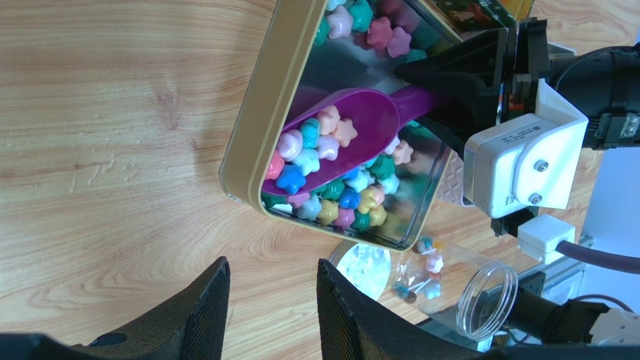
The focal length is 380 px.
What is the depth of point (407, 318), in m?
0.486
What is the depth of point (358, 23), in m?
0.300
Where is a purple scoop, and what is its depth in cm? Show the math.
Location: (380, 113)
Edges: (342, 89), (378, 154)
Size in pixels = sqrt((378 - 342)**2 + (154 - 89)**2) = 74 px
Actual size ~ 5.8 cm
Distance = focal length * actual size / size in pixels = 380 * 5.8 / 74 = 29.8 cm
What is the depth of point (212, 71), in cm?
26.5
